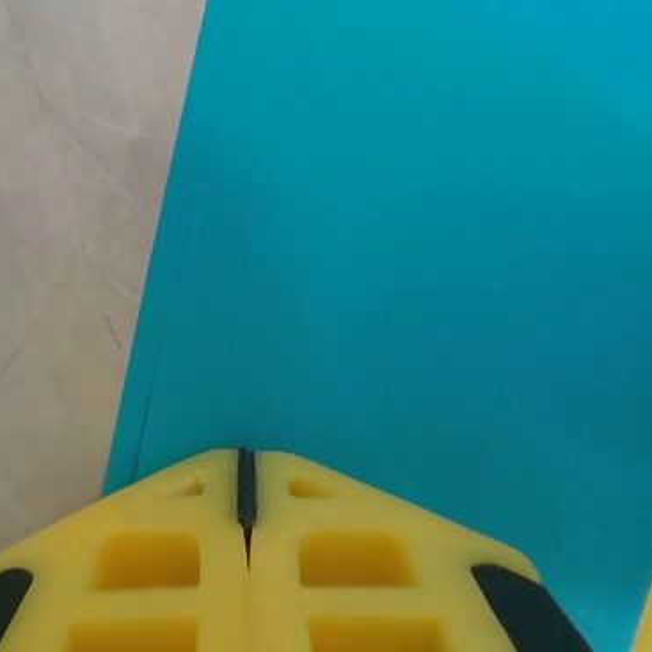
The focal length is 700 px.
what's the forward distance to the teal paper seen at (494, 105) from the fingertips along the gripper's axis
2.6 centimeters.
